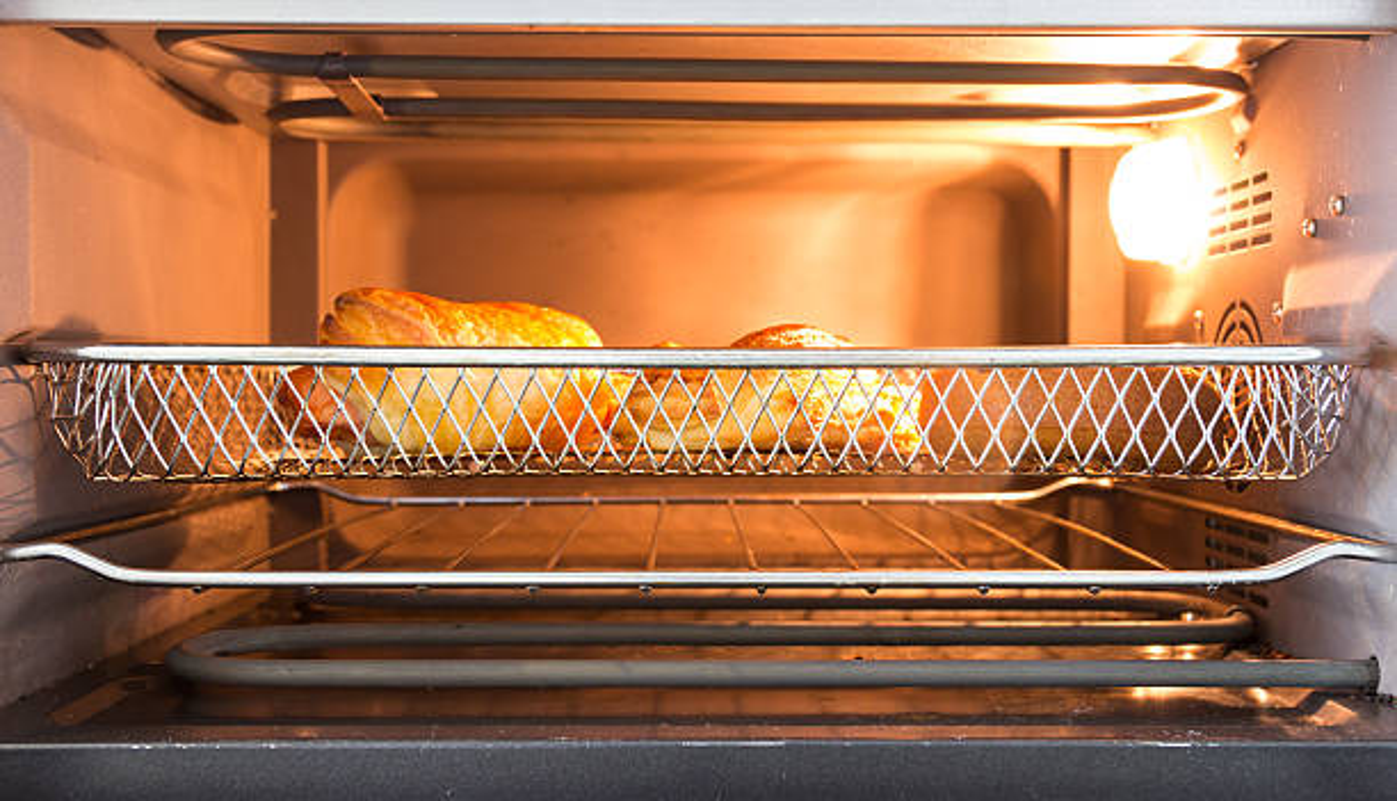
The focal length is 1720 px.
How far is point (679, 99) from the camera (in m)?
0.551
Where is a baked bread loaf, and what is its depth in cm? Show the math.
Position in the image: (475, 391)
Edges: (295, 370), (612, 393)
Span in the image = sqrt((612 - 295)^2 + (393 - 370)^2) = 318 px
Actual span ≈ 8.9 cm
Depth = focal length * actual span / span in the image = 1720 * 8.9 / 318 = 48.1 cm
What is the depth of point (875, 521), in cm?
63.2
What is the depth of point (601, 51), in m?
0.497
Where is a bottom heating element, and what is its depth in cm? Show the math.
Position in the image: (752, 646)
Edges: (167, 656), (1373, 665)
Span in the image = sqrt((1373 - 167)^2 + (665 - 656)^2) = 1206 px
Actual span ≈ 33.4 cm
Depth = focal length * actual span / span in the image = 1720 * 33.4 / 1206 = 47.6 cm
